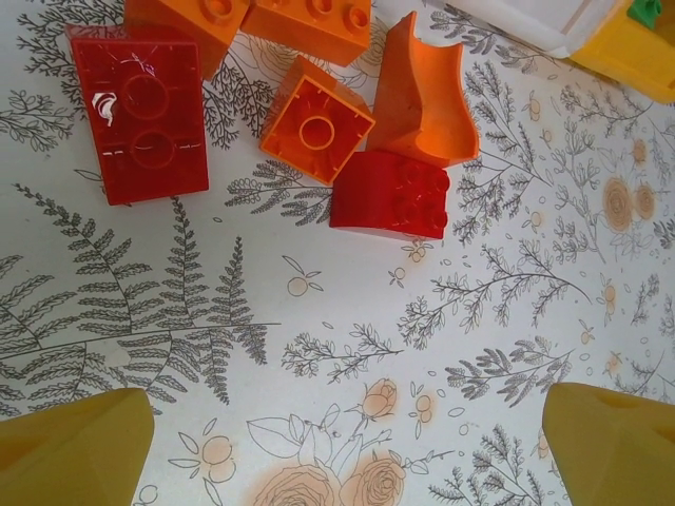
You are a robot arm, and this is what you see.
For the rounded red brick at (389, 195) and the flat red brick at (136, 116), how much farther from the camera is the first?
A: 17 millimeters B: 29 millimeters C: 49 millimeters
C: 49 millimeters
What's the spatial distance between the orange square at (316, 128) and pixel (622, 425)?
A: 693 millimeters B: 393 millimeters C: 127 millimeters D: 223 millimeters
C: 127 millimeters
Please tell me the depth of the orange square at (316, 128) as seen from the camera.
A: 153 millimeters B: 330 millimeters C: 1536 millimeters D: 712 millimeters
A: 153 millimeters
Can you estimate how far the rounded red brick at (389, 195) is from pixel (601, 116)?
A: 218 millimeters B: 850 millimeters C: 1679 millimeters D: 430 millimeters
A: 218 millimeters
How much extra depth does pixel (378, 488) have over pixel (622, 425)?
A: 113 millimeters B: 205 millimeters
A: 113 millimeters
